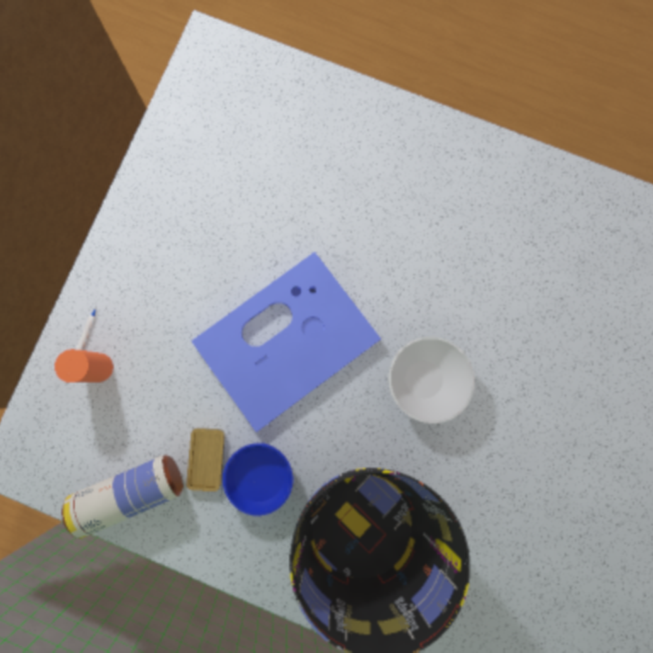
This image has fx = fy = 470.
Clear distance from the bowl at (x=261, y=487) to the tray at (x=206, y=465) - 7 mm
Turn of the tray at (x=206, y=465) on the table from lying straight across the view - 86 deg
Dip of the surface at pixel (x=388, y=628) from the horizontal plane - 80 deg
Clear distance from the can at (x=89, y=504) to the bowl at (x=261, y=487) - 50 mm
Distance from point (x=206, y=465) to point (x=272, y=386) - 130 mm
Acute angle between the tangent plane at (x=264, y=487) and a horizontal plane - 0 deg
